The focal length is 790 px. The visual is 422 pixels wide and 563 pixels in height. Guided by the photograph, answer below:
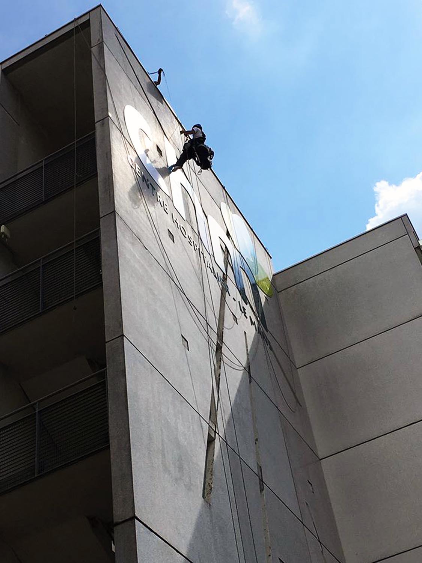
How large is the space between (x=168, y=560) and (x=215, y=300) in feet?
20.7

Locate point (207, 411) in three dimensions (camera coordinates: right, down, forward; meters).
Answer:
(-0.04, 1.82, 11.05)

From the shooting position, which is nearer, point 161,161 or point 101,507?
point 101,507

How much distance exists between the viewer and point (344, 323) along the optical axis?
1784 cm

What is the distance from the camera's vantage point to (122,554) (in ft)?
25.1

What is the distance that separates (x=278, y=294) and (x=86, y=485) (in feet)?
36.0

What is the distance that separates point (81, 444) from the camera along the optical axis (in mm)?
9648

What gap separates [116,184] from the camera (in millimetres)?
11617

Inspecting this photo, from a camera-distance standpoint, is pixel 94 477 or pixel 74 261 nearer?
pixel 94 477

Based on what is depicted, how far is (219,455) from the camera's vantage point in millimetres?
10703

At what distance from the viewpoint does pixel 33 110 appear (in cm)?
1579

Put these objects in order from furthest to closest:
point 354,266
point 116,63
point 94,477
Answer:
point 354,266
point 116,63
point 94,477

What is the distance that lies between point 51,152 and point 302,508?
8.41 m

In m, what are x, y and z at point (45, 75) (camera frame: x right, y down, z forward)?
(-3.20, -3.98, 15.34)

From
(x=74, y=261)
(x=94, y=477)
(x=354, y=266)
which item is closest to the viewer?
(x=94, y=477)

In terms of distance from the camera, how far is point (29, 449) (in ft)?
33.7

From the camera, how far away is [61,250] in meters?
12.4

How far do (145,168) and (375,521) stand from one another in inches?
297

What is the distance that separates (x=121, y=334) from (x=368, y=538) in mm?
7354

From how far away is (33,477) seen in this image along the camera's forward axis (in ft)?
29.0

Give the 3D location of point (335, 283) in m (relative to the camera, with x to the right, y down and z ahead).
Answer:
(2.93, 0.06, 18.73)

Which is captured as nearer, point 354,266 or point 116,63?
point 116,63

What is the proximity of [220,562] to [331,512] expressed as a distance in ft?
19.6
